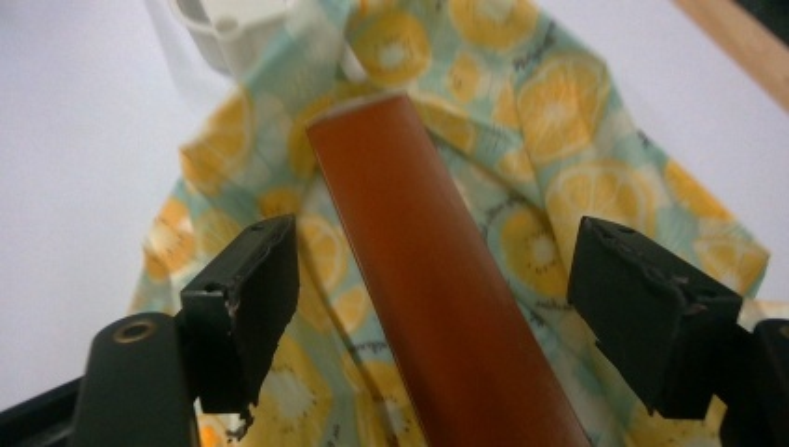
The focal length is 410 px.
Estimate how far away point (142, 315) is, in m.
0.07
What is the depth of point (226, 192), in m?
0.16
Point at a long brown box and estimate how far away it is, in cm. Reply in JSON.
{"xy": [486, 395], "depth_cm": 13.3}
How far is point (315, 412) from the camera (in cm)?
13.3
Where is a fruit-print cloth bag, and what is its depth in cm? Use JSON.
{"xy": [551, 159], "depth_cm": 18.1}
